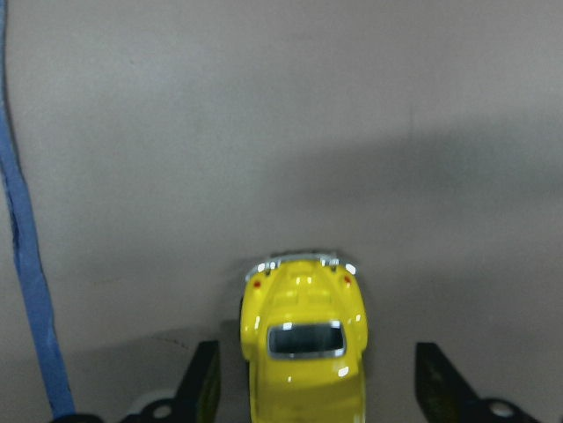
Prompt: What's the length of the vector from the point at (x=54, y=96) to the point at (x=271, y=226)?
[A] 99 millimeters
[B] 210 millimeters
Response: A

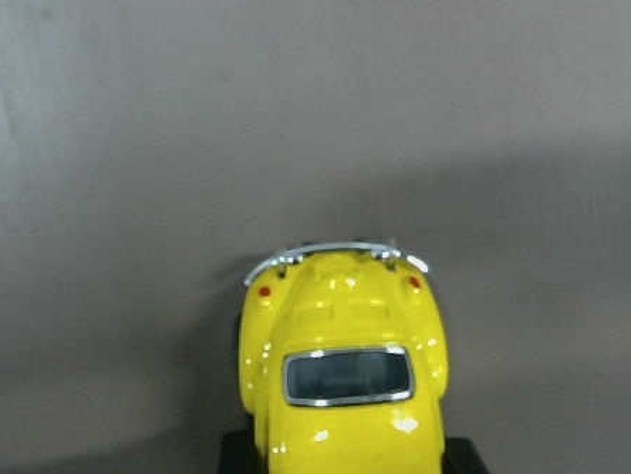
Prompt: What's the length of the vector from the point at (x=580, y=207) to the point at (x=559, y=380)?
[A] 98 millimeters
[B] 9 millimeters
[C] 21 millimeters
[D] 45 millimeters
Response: D

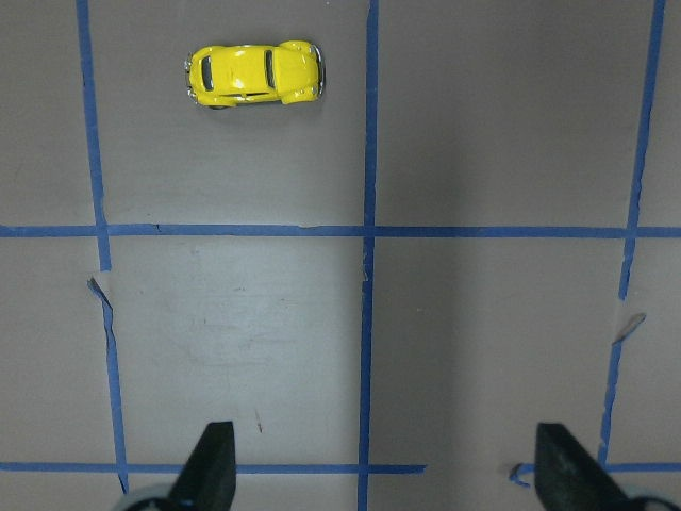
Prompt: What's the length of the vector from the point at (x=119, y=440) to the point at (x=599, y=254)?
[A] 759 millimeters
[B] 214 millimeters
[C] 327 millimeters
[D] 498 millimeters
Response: D

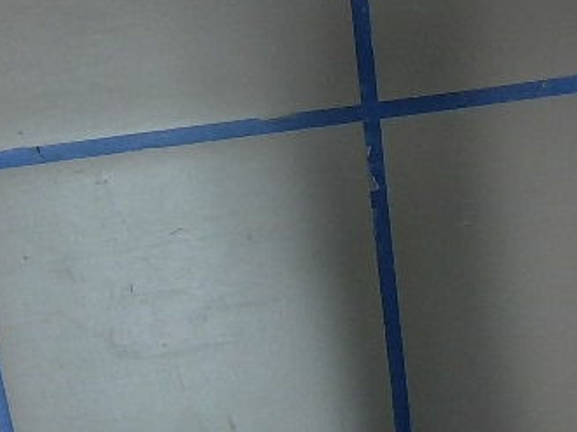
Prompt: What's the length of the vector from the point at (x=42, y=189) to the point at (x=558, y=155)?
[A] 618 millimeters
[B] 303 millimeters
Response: B

